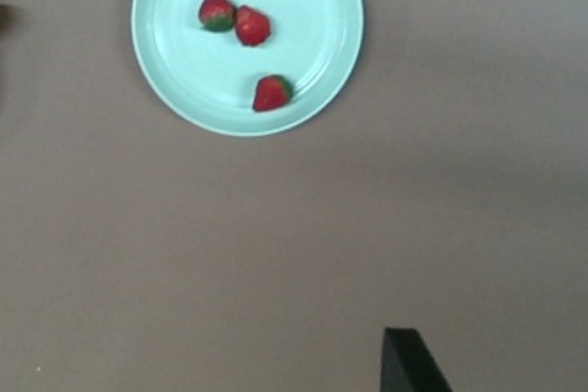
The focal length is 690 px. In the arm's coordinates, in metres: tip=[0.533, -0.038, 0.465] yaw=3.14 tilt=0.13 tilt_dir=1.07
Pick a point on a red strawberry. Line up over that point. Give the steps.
Red strawberry: at (276, 90)
Going straight down, the gripper lands at: (244, 74)
Offset right in the image ≈ 0.029 m
Offset up in the image ≈ -0.011 m
Image right, in the arm's axes = (cos(yaw), sin(yaw)) = (cos(3.14), sin(3.14)) = (-1.000, 0.002)
Image up, in the arm's axes = (-sin(yaw), cos(yaw)) = (-0.002, -1.000)
Move = offset right * image right + offset up * image up = 0.029 * (-1.000, 0.002) + (-0.011) * (-0.002, -1.000) = (-0.029, 0.011) m
Goal = tip + move = (0.533, -0.038) + (-0.029, 0.011) = (0.504, -0.027) m
Distance to move = sqrt((-0.029)^2 + 0.011^2) = 0.031 m
Lined up to begin with (within 0.02 m)? 0.031 >= 0.02, so no
